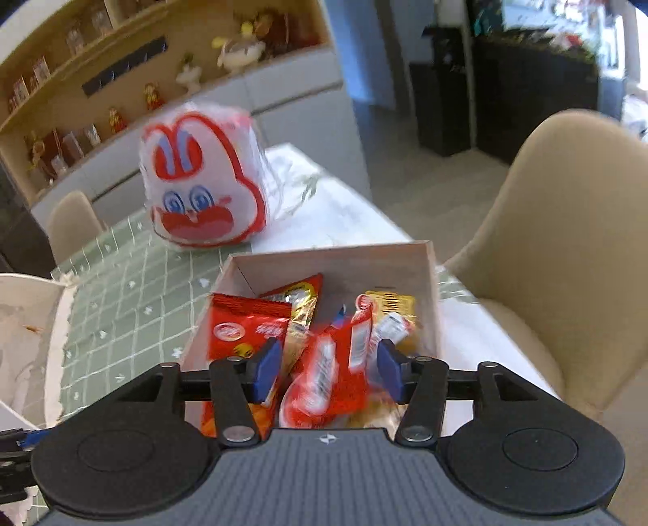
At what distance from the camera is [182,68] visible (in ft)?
3.617

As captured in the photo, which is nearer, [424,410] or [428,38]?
[424,410]

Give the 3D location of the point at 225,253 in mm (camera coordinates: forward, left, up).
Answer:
(429, 151, 29)

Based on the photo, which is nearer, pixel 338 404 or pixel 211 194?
pixel 338 404

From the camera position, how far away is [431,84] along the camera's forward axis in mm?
1752

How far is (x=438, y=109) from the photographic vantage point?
6.059 feet

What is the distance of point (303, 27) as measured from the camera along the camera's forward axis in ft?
3.608

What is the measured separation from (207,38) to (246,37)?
22.5 cm

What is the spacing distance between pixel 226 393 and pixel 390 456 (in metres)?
0.045

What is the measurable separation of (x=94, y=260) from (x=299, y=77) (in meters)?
1.115

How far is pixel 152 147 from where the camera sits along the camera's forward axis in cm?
34.4

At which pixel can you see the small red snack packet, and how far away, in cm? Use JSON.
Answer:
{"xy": [324, 378], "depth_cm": 19.7}

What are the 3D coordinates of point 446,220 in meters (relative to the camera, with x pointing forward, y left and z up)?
(1.595, -0.666, 0.295)

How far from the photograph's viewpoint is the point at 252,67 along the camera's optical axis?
1075mm

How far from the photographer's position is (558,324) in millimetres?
425

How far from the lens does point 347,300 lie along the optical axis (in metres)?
0.301

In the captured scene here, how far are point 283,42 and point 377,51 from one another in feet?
6.110

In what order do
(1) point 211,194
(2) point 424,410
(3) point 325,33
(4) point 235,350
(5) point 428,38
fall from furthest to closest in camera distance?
(5) point 428,38, (3) point 325,33, (1) point 211,194, (4) point 235,350, (2) point 424,410
